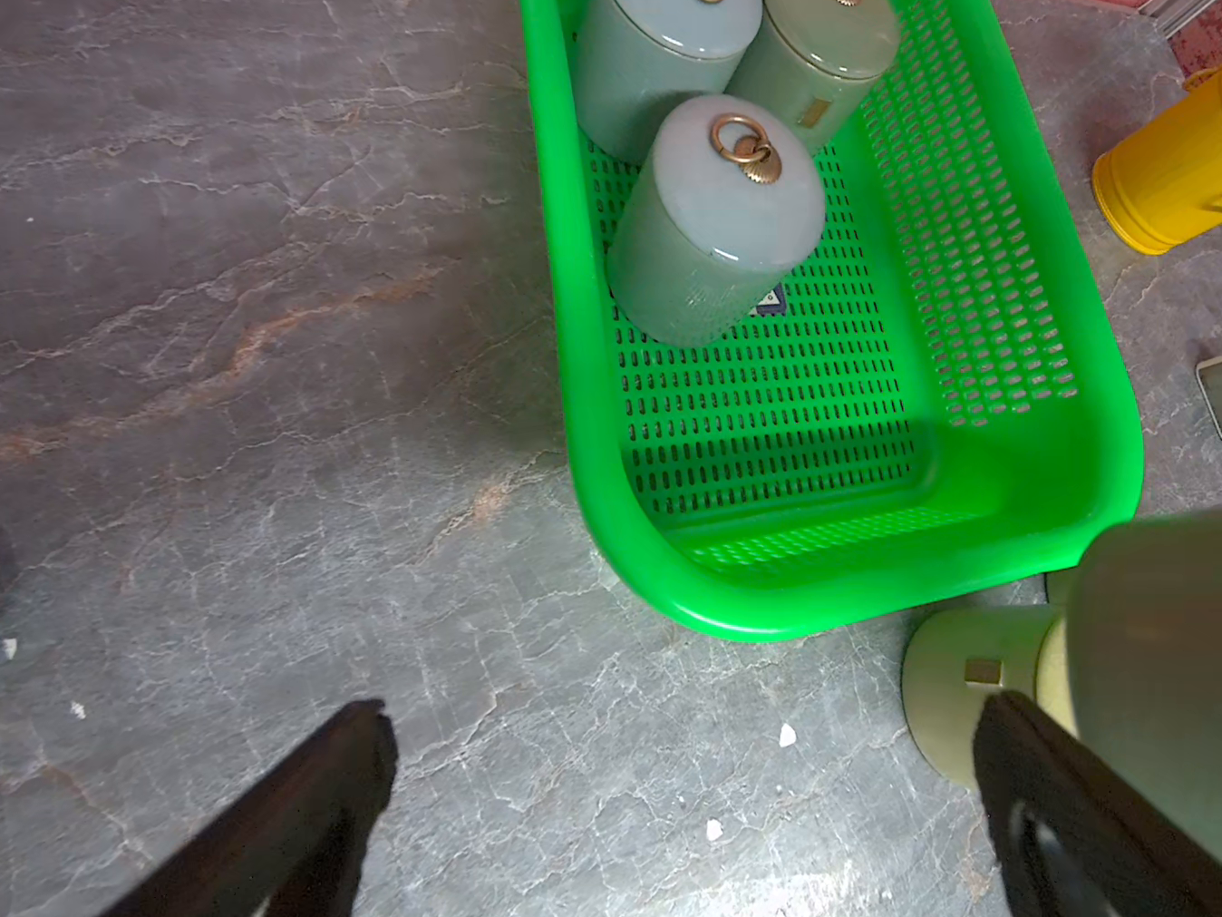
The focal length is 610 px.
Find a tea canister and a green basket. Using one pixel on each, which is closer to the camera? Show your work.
Tea canister: pixel (675, 4), depth: about 26.5 cm
Green basket: pixel (887, 453), depth: about 34.6 cm
Comparison: 26.5 < 34.6
Closer to the camera: tea canister
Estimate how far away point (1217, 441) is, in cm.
46.2
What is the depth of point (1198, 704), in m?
0.115
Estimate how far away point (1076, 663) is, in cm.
13.7
